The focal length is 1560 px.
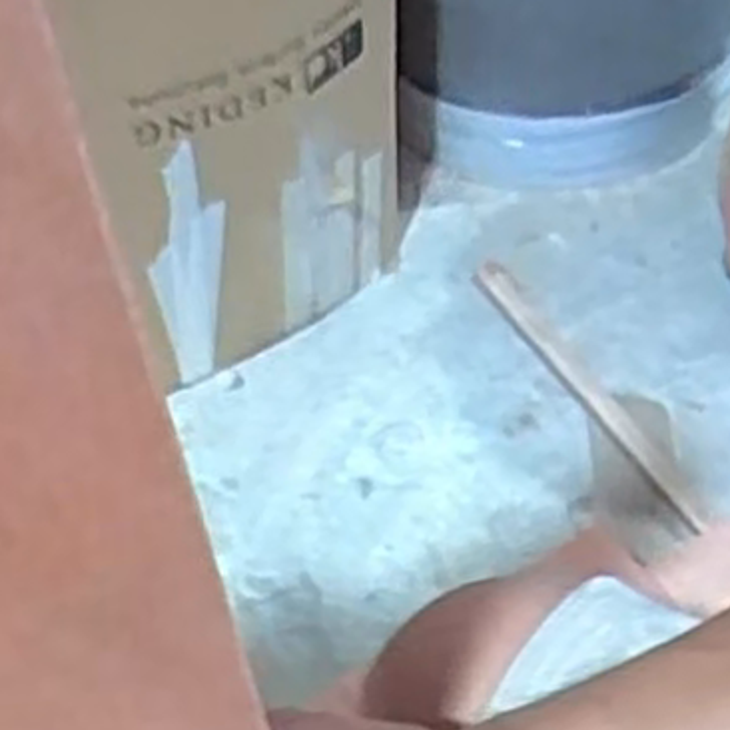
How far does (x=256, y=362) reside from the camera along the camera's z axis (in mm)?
1291

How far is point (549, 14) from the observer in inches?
52.58

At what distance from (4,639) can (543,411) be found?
39.12 inches

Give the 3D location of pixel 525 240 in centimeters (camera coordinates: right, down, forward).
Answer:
(14.3, -11.1, 138.5)

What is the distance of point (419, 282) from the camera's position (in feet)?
4.48

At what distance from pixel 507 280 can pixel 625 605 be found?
0.78 metres

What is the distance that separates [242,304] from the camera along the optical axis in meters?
1.25

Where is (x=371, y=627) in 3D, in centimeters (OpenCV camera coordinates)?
(0.5, 19.1, 113.4)

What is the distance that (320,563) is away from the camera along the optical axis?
3.834 ft

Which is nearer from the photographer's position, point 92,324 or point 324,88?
point 92,324

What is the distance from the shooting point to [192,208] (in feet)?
3.76

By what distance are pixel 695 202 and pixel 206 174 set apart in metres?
0.53

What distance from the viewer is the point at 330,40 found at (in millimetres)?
1102

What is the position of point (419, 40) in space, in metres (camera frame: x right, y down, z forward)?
(0.046, -0.264, 1.287)

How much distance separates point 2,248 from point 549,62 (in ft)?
3.94

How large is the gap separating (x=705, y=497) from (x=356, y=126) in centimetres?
39.7

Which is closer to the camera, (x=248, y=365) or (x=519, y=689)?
(x=519, y=689)

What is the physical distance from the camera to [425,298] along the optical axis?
1.34 m

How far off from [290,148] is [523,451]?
0.30 metres

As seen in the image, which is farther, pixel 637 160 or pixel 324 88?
pixel 637 160

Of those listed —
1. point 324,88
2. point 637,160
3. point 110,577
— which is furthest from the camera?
point 637,160

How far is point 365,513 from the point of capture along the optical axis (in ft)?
3.91

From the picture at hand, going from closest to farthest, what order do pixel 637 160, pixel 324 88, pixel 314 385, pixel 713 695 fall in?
pixel 713 695 < pixel 324 88 < pixel 314 385 < pixel 637 160
